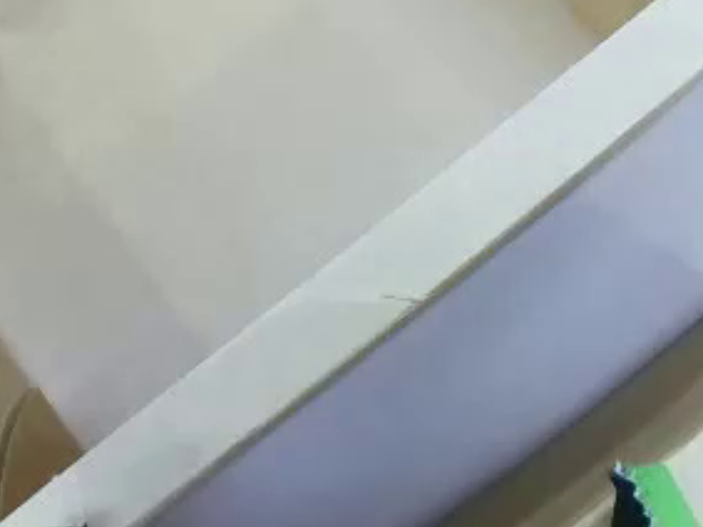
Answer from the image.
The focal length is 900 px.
Q1. the camera and the spot at <403, 125> less than 55 centimetres apart?
A1. Yes

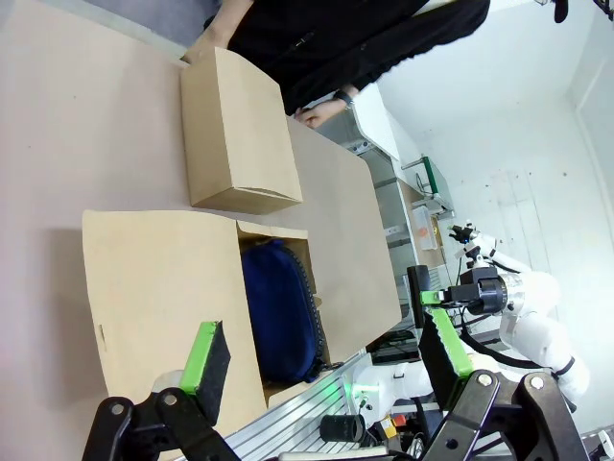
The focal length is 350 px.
Q2. the camera and the spot at <437, 163> less than 200 centimetres apart?
A2. No

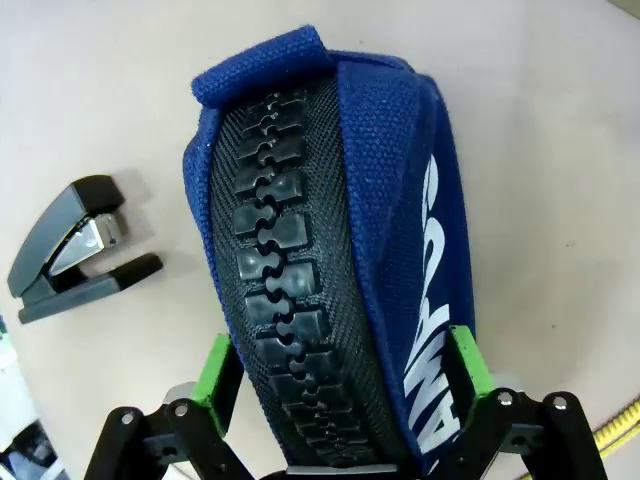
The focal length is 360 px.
Q3. the camera and the spot at <580, 149> less than 20 centimetres apart?
A3. Yes

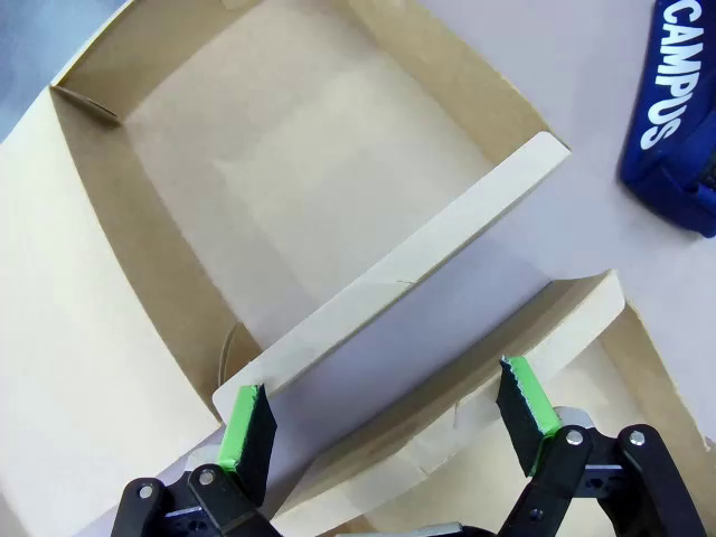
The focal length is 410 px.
Q4. the camera and the spot at <234, 378> less than 10 centimetres apart?
A4. No

